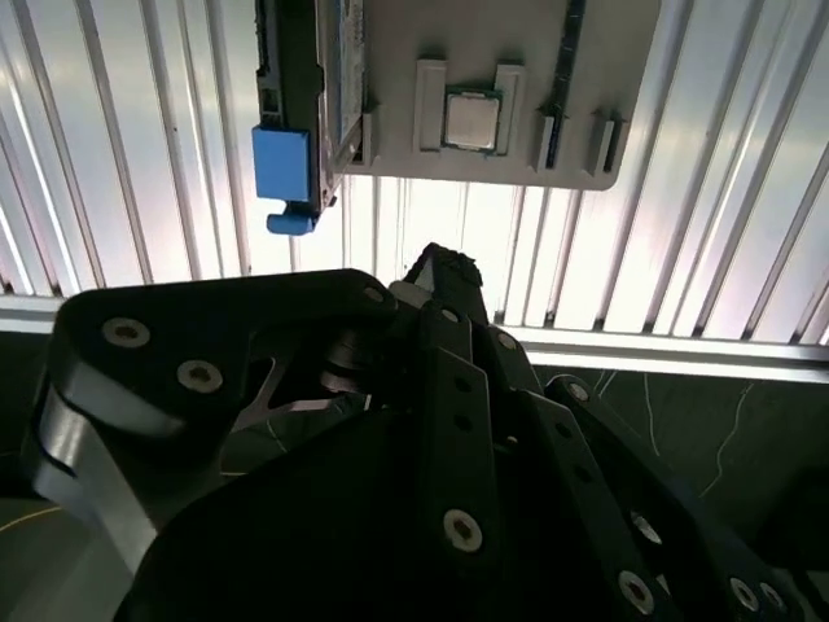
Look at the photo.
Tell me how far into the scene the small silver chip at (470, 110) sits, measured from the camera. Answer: 31.5 cm or so.
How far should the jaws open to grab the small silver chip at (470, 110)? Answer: About 3.1 cm, judging by the image.
